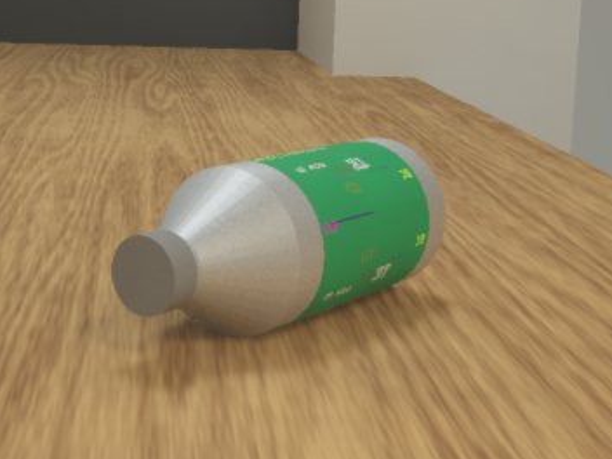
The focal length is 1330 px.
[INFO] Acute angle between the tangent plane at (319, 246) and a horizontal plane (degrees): 80 deg
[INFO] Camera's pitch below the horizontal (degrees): 12 deg
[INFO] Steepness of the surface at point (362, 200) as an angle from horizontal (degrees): 59 deg
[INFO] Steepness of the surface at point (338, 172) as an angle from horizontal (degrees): 33 deg
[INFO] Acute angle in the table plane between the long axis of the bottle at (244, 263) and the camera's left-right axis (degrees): 57 deg
